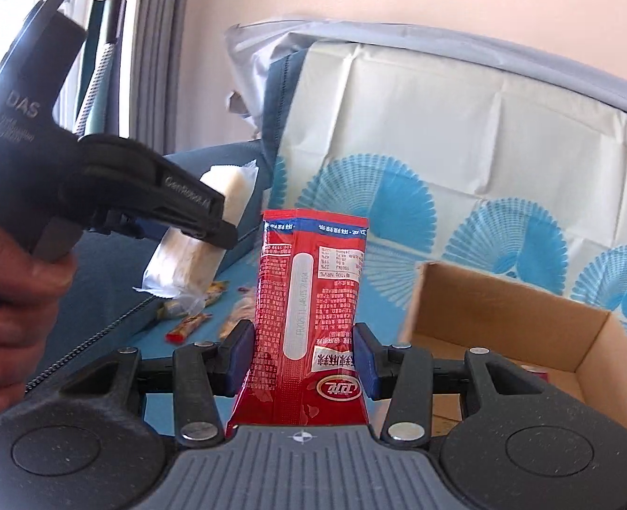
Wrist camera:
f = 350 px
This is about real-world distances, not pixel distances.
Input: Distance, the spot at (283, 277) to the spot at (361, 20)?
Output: 85.0 cm
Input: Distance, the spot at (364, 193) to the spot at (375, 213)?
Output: 4.4 cm
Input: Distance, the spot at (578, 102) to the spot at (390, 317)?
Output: 58.6 cm
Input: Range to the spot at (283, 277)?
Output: 12.8 cm
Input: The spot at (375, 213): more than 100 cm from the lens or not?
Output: No
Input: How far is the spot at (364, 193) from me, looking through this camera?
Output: 65.8 cm
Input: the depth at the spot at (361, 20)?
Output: 72.7 cm
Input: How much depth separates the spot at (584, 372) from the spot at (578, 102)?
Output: 16.4 cm
